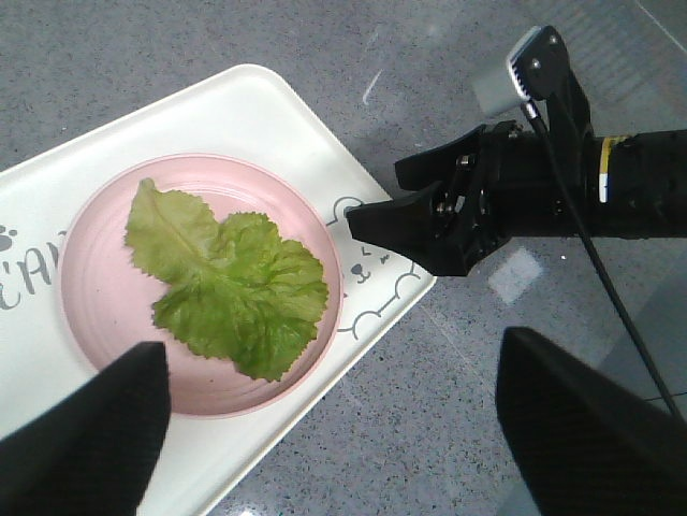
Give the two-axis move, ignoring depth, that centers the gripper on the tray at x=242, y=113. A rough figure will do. Left by 7 cm, then up by 0 cm
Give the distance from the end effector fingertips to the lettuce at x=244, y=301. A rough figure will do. About 27 cm
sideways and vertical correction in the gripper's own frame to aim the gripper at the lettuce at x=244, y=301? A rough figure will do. Left by 6 cm, then down by 11 cm
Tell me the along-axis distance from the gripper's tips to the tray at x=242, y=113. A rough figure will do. About 37 cm
